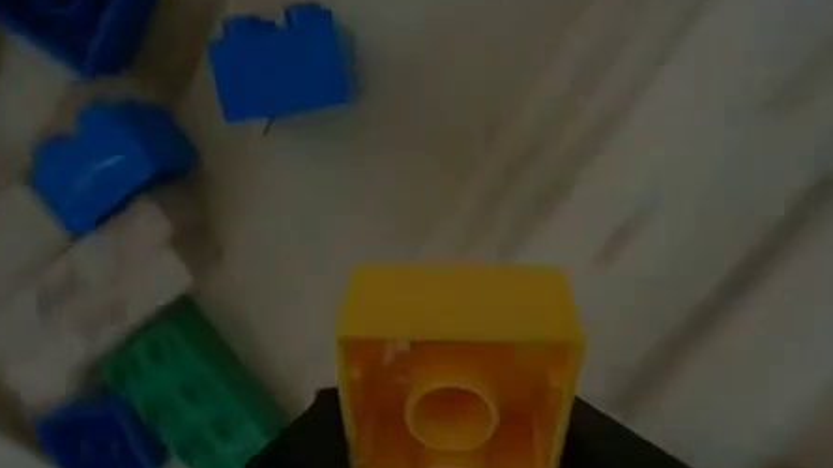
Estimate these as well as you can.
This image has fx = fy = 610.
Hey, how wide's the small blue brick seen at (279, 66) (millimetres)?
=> roughly 21 millimetres
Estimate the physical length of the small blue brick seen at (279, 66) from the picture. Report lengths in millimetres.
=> roughly 32 millimetres
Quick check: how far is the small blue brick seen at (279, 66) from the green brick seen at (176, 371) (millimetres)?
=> roughly 101 millimetres
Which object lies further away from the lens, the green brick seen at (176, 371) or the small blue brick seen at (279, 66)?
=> the green brick
